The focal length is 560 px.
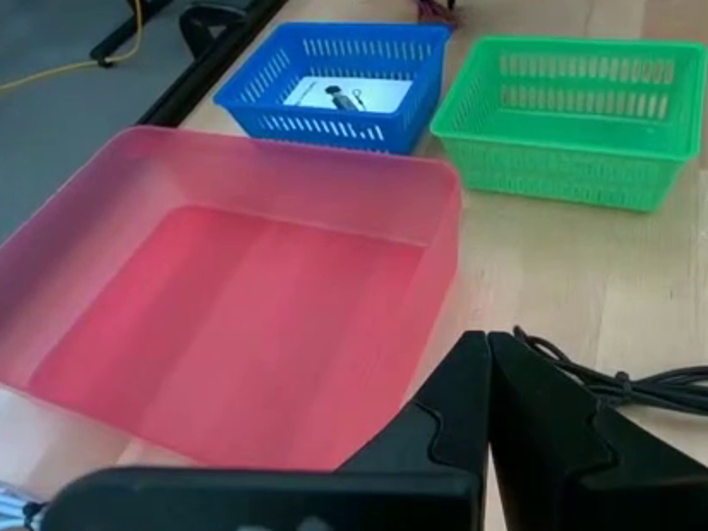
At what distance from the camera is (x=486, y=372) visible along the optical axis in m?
0.083

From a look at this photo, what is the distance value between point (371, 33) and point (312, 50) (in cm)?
6.3

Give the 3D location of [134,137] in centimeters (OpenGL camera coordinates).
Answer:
(-15.3, 9.0, -41.0)

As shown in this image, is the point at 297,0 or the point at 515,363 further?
the point at 297,0

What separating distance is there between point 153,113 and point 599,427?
513 millimetres

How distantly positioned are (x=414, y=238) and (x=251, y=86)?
0.196m

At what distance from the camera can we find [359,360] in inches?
12.42

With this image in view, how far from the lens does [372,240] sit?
371 millimetres

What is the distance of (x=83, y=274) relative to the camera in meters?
0.399

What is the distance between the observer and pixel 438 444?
0.062 metres

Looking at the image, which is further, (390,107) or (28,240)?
(390,107)

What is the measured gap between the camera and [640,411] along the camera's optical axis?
10.00 inches

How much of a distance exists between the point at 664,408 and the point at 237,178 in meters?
0.301

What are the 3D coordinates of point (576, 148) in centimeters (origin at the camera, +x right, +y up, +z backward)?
(12.5, 6.6, -29.8)

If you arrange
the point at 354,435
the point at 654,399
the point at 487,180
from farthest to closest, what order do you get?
the point at 487,180 > the point at 354,435 > the point at 654,399

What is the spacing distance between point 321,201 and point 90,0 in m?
3.584

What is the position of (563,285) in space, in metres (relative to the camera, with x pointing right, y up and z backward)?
(0.121, -0.011, -0.310)

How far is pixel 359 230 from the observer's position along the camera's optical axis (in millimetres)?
376

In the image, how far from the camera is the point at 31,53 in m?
2.995

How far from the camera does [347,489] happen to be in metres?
0.035

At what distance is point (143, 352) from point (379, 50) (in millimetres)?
289

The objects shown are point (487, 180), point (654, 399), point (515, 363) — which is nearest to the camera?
point (515, 363)

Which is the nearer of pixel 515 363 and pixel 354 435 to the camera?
pixel 515 363
